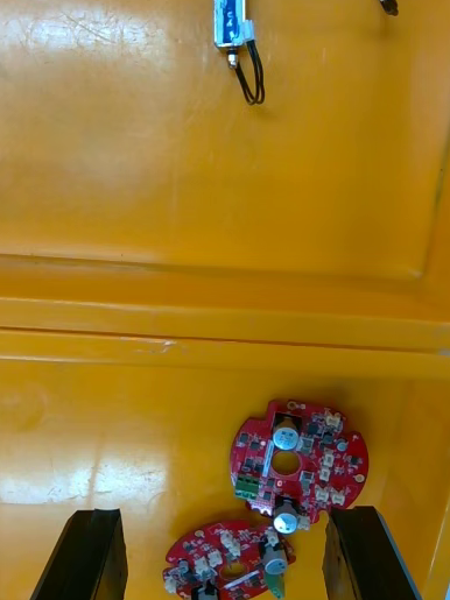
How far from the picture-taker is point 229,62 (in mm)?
235

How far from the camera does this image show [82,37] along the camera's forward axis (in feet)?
0.772

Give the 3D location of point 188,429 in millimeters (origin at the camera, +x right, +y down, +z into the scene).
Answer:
(-24, 86, 302)

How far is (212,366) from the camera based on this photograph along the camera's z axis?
220 millimetres

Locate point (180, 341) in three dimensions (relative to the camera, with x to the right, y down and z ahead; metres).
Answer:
(-0.021, 0.020, 0.216)

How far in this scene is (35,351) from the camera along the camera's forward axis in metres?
0.214

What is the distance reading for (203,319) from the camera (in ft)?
0.702

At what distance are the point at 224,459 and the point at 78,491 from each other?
0.103 m

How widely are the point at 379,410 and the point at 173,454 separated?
0.465 ft

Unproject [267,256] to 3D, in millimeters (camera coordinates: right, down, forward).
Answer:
(25, -25, 272)

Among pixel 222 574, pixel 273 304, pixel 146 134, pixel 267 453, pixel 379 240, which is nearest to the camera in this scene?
pixel 273 304

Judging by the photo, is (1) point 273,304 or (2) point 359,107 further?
(2) point 359,107

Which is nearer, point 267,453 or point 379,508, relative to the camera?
point 267,453

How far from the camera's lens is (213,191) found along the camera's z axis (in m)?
0.260

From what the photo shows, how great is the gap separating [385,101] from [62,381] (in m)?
0.252

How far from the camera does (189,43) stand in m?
0.238

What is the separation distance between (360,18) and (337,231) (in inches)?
4.38

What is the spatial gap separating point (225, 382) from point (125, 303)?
0.107 m

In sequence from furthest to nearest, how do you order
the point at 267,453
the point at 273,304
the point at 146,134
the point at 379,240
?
the point at 267,453 > the point at 379,240 > the point at 146,134 > the point at 273,304

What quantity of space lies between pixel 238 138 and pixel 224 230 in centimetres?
5.1

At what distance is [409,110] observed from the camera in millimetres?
252

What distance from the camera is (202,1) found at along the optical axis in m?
0.233

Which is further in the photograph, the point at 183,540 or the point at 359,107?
the point at 183,540
